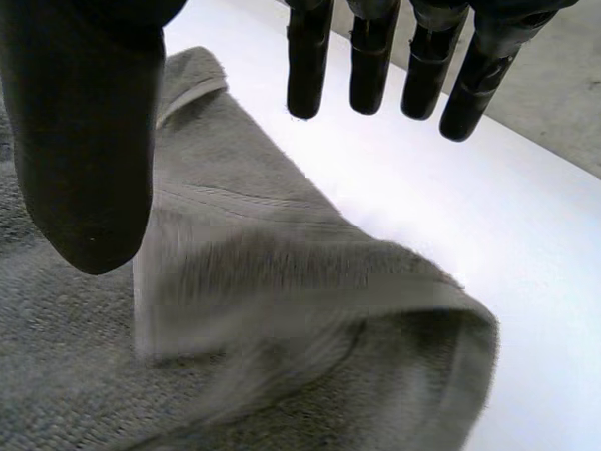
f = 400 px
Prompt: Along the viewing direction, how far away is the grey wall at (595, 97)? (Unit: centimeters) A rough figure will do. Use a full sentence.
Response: In this image, the depth of the grey wall at (595, 97) is roughly 56 cm.

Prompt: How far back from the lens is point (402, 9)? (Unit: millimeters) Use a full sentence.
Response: Point (402, 9) sits 651 mm from the camera.

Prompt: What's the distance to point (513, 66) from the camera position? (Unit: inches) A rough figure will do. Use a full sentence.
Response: The distance between the lens and point (513, 66) is 24 in.

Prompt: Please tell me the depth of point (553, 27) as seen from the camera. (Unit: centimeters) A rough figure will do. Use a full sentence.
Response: In this image, the depth of point (553, 27) is roughly 55 cm.

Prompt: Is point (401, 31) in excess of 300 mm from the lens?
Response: Yes.

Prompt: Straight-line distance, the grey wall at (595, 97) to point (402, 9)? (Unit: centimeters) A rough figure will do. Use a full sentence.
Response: The real-world distance between the grey wall at (595, 97) and point (402, 9) is approximately 32 cm.

